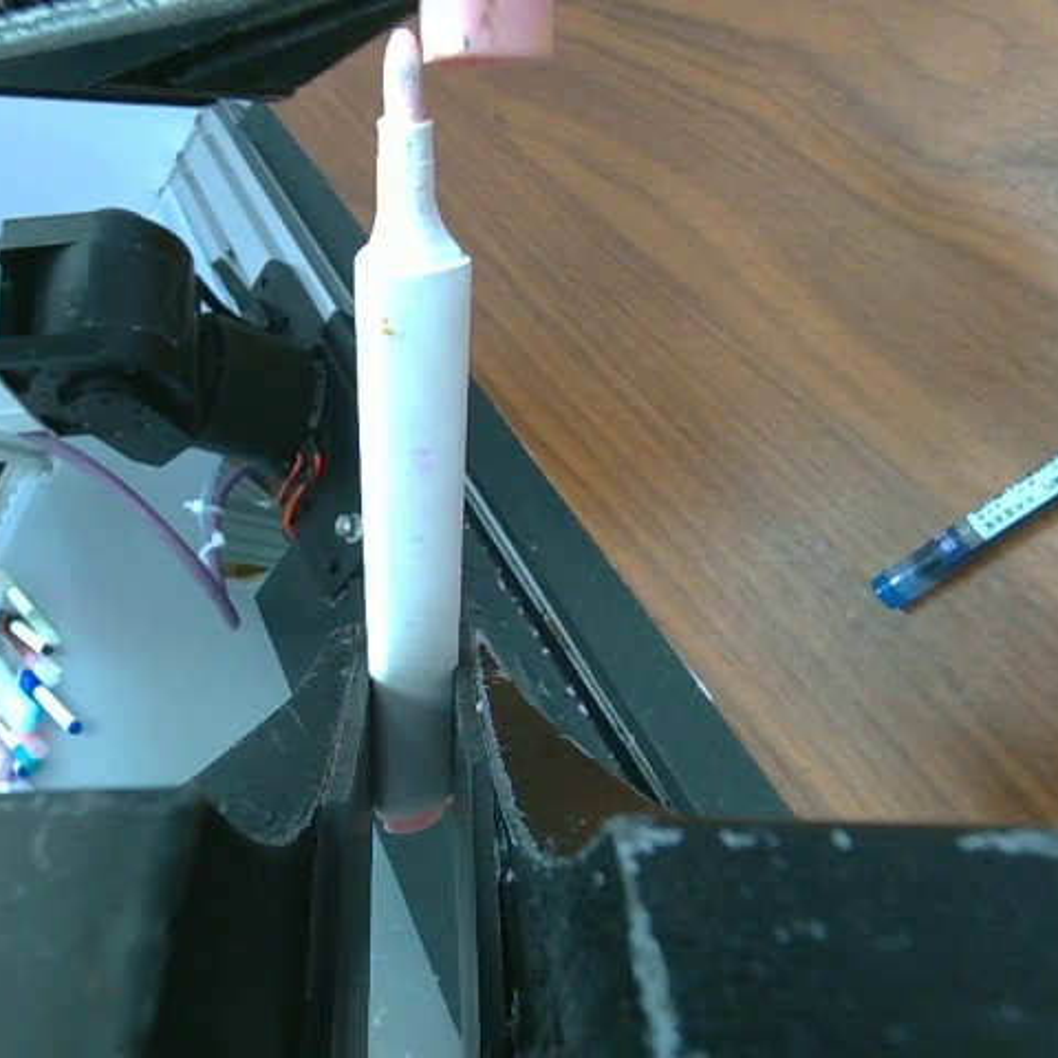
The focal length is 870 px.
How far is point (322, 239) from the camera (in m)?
0.470
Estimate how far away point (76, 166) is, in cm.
59.0
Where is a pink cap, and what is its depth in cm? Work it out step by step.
Position in the image: (452, 34)
Edge pixels: (422, 31), (552, 31)
Size in pixels = 552 − 422 = 130 px
Real size ≈ 1.2 cm
Depth = focal length × real size / size in pixels = 870 × 1.2 / 130 = 8.0 cm
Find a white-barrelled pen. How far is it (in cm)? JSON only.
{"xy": [413, 270], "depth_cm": 9.1}
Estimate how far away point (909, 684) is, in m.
0.222
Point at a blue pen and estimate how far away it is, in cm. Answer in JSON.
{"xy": [942, 556], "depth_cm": 21.4}
